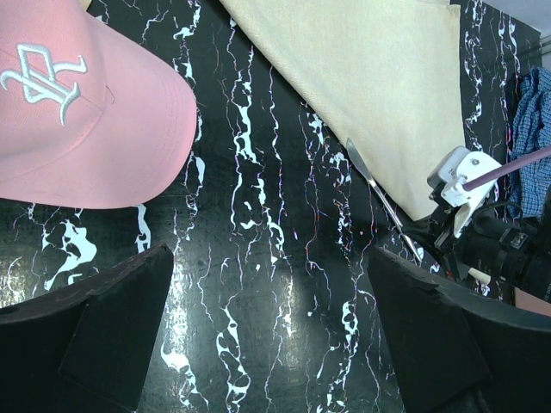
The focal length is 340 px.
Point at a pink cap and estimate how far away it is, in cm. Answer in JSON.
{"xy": [98, 116], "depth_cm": 24.6}
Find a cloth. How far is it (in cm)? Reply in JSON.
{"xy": [374, 64], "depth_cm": 46.4}
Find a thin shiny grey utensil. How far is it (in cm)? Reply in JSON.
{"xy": [355, 157], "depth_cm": 43.7}
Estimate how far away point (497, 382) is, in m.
0.067
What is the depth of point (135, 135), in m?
0.269
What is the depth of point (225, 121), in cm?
35.7
